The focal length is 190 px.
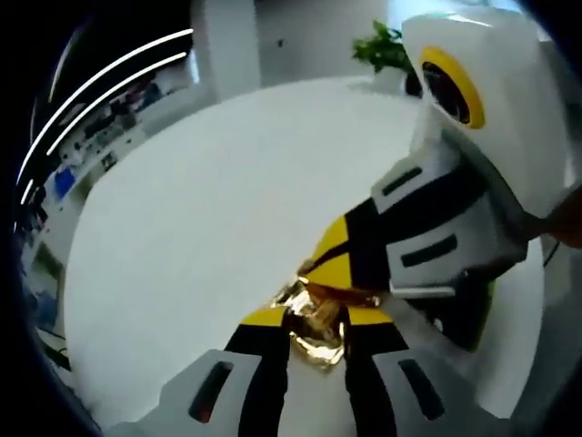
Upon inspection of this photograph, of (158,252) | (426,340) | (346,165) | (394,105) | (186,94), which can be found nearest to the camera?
(426,340)

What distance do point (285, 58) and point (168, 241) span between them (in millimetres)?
3086

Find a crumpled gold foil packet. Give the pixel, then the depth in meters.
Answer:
[316,320], 0.122 meters

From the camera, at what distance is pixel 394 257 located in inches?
3.37

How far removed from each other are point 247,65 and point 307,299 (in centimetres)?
286.4

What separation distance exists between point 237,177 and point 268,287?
16.3 cm

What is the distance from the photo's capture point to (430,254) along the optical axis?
71 millimetres

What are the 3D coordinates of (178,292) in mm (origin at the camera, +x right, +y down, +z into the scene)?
(-117, 61, 135)

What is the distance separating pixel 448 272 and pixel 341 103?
0.558 meters

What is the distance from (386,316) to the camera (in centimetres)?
8.6

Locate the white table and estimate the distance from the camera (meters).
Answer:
(182, 228), 0.188 meters

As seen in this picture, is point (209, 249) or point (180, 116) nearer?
point (209, 249)

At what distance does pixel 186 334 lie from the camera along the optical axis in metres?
0.111

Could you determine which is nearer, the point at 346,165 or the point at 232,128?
the point at 346,165

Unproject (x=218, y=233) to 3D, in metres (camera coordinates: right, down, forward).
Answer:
(-0.091, 0.009, 0.179)

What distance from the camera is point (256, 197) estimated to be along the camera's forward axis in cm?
21.0

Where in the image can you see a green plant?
(382, 45)

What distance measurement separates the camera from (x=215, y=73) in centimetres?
157.7

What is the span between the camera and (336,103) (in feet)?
1.560

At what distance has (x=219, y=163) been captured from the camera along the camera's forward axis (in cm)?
27.6
